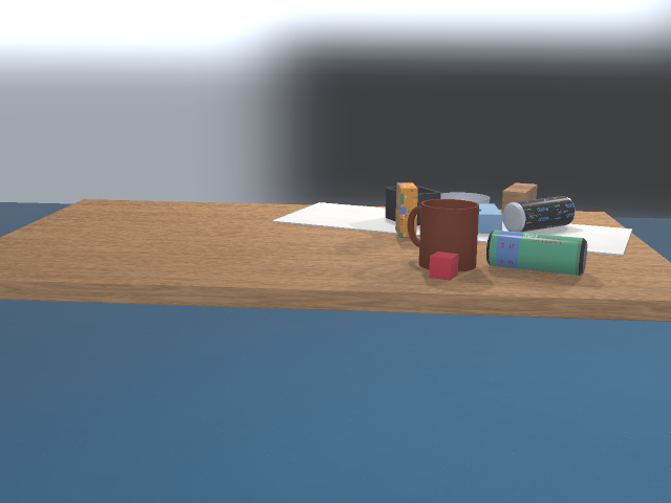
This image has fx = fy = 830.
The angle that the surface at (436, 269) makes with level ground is 90°.
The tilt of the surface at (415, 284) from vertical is 90°.
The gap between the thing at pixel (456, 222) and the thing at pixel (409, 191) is 0.116 m.
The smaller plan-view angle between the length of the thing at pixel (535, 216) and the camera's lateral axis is 34°.
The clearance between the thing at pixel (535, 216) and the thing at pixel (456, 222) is 0.207 m.
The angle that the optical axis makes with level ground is 13°.
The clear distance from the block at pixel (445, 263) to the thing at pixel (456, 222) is 0.007 m.
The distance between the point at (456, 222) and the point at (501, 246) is 0.076 m.
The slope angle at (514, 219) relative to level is 90°.
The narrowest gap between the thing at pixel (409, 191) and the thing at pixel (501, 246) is 0.184 m.
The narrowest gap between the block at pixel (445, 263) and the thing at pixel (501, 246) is 0.056 m.
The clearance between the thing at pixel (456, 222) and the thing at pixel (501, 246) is 0.015 m.
